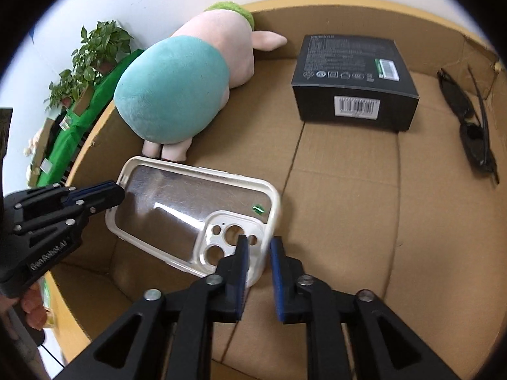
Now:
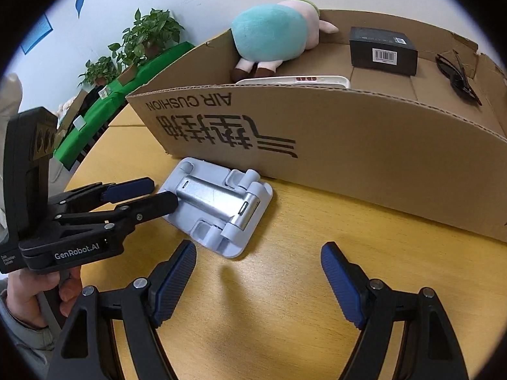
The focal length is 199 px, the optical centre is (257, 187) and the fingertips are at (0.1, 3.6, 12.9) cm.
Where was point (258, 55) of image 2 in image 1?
[157, 140]
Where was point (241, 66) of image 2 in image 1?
[146, 151]
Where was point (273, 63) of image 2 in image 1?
[180, 146]
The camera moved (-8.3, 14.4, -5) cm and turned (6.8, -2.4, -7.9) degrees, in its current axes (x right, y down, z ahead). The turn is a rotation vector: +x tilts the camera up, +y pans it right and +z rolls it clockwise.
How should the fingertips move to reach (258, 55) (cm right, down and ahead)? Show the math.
In image 1: (157, 140)
Lens distortion: too large to triangulate
Depth by eye ≈ 22.7 cm
Right of the camera ≈ 0.1 cm
Down from the camera ≈ -18.0 cm
Offset = (right, down, depth) - fingertips = (0.1, -18.0, 22.7) - (0.1, 3.6, 12.9) = (0.0, -21.6, 9.8) cm
Between the fingers? no
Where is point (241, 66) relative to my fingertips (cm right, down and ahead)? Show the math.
In image 1: (146, 151)
Lens distortion: too large to triangulate
Depth by eye ≈ 25.1 cm
Right of the camera ≈ -2.4 cm
Down from the camera ≈ -17.7 cm
Offset = (right, down, depth) - fingertips = (-2.4, -17.7, 25.1) - (0.1, 3.6, 12.9) = (-2.5, -21.3, 12.2) cm
Between the fingers? no
